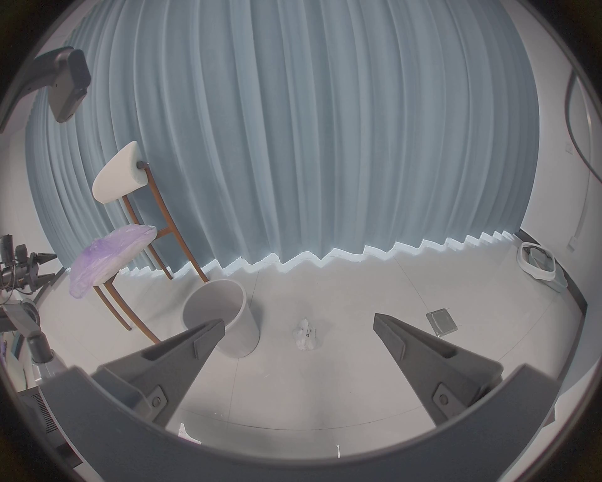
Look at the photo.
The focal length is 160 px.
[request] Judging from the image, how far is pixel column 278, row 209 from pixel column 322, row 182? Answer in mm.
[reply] 229 mm
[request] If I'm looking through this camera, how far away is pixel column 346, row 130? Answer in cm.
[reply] 58.0 cm
